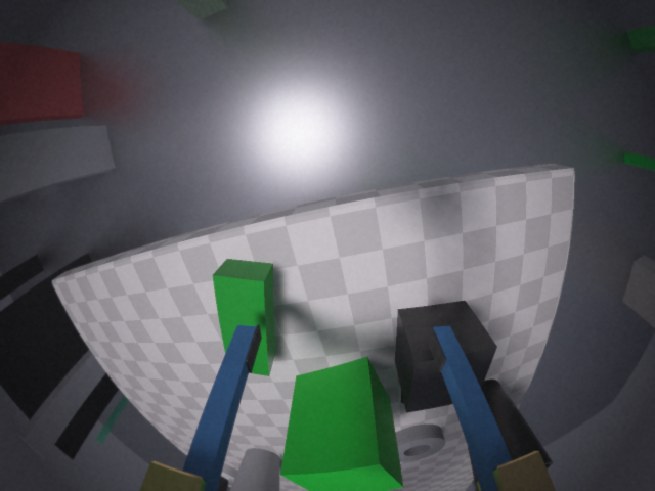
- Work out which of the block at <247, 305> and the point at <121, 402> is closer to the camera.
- The block at <247, 305>
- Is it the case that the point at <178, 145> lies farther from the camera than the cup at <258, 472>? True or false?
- True
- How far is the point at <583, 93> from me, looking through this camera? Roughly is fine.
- Roughly 79 cm
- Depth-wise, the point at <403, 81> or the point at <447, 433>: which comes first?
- The point at <447, 433>
